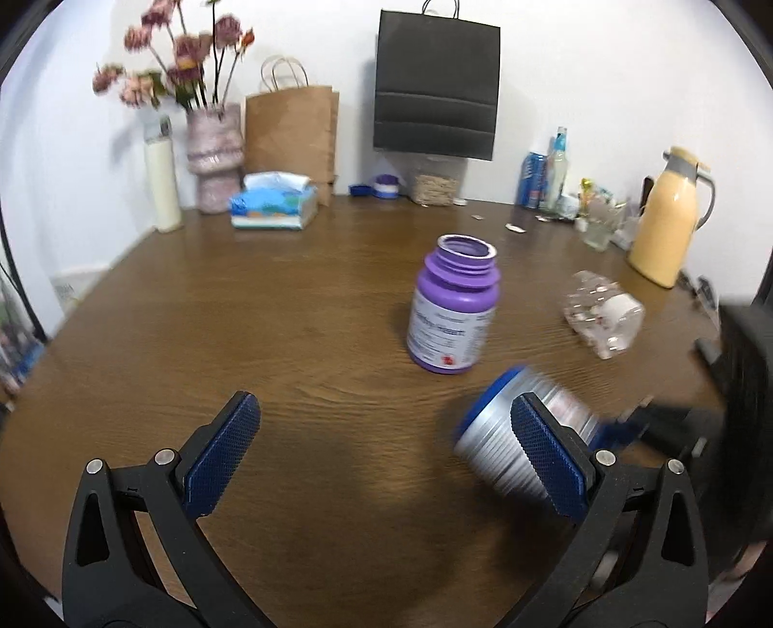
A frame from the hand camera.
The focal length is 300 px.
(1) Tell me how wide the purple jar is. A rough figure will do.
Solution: About 62 mm
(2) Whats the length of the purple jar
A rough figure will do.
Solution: About 111 mm
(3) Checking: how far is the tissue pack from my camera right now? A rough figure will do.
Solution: About 449 mm
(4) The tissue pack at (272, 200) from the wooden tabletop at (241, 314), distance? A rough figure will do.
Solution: About 250 mm
